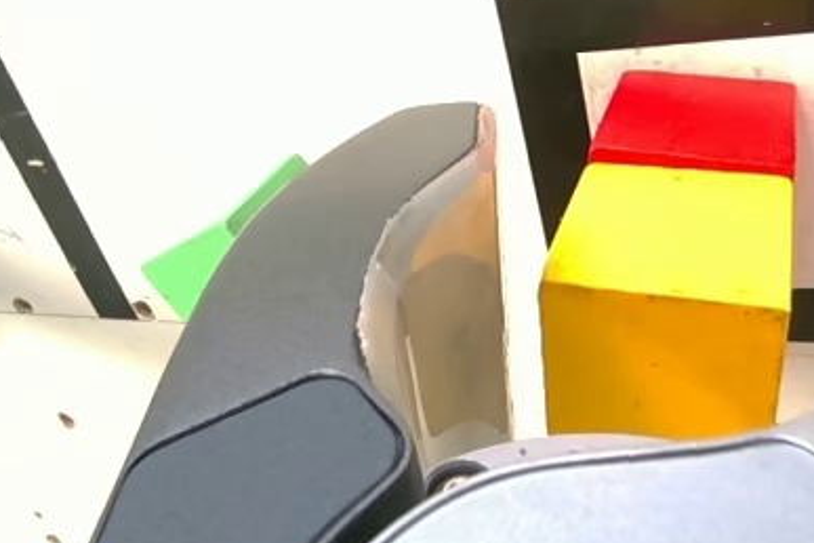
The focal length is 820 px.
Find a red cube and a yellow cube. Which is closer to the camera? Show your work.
Red cube: at (697, 125), depth ≈ 17.2 cm
Yellow cube: at (667, 293), depth ≈ 13.1 cm
Compare the depths: 13.1 < 17.2
Closer to the camera: yellow cube
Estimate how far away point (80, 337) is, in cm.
33.0
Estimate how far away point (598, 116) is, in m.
0.206
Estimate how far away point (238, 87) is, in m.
0.238
